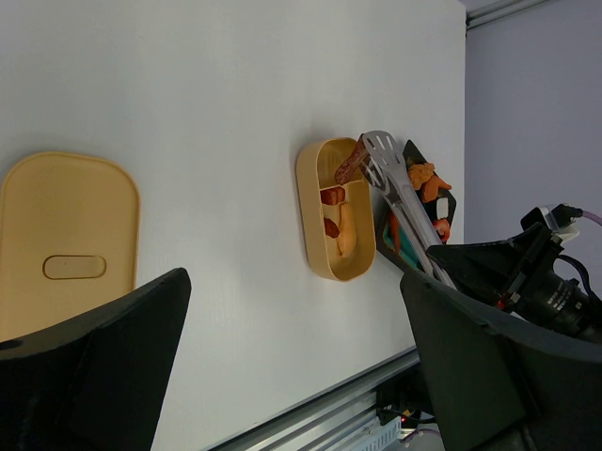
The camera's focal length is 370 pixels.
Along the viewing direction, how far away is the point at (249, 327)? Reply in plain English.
Looks like 17.1in.
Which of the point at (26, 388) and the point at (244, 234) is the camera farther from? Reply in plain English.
The point at (244, 234) is the more distant one.
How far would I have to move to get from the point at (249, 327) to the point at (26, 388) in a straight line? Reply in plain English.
They're about 15.1in apart.
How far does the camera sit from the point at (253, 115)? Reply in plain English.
The point at (253, 115) sits about 16.8in away.
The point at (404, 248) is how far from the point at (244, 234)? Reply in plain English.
Looks like 12.8in.
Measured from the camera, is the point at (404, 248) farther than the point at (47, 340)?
yes
